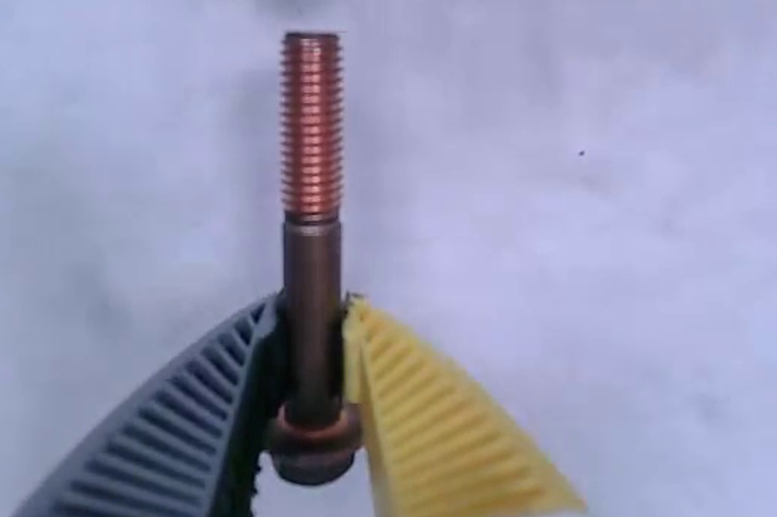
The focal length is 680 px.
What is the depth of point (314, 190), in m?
0.110
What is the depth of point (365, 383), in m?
0.109
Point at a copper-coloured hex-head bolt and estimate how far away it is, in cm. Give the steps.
Position in the image: (316, 435)
Endpoints: (314, 33), (314, 483)
Span in pixels = 483 - 33 = 450 px
Physical span ≈ 7.8 cm
Depth = focal length × physical span / span in pixels = 680 × 7.8 / 450 = 11.8 cm
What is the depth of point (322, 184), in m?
0.110
